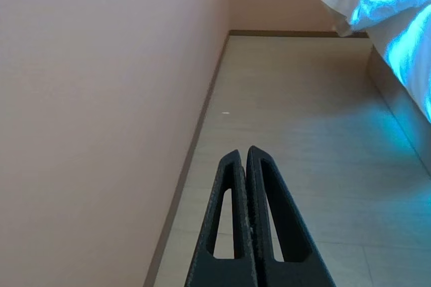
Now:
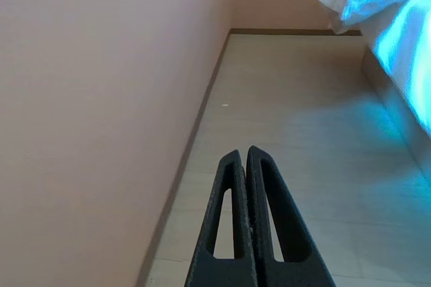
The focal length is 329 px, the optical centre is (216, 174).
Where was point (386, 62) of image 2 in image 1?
[399, 70]
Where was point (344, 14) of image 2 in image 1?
[353, 18]
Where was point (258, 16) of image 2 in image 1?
[259, 17]
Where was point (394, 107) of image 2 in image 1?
[405, 116]
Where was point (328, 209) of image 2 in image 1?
[339, 230]
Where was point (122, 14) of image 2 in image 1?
[115, 23]
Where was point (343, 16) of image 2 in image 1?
[352, 20]
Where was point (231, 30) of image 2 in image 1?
[230, 32]
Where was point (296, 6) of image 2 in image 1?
[297, 6]
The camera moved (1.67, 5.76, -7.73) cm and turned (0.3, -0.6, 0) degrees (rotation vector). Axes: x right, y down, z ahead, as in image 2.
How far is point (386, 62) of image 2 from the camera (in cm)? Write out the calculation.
Match in image 1: (399, 70)
Lens distortion: small
Corrected for the turn = (399, 70) rotated by (-0.3, 0.6, 0) degrees = (403, 71)
Shift in x = 403 - 386 = 17 px
Pixels from centre = 403 - 216 = 187 px
Depth = (focal length * move right - pixels from centre * move ahead) / shift = (329 * 1.67 - 187 * (-7.73)) / 17 = (549.43 - (-1445.51)) / 17 = 1994.94 / 17 = 117.3 cm
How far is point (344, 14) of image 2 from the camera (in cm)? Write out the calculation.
Match in image 1: (353, 18)
Lens distortion: small
Corrected for the turn = (353, 18) rotated by (-0.3, 0.6, 0) degrees = (357, 19)
Shift in x = 357 - 344 = 13 px
Pixels from centre = 357 - 216 = 141 px
Depth = (focal length * move right - pixels from centre * move ahead) / shift = (329 * 1.67 - 141 * (-7.73)) / 13 = (549.43 - (-1089.93)) / 13 = 1639.36 / 13 = 126.1 cm
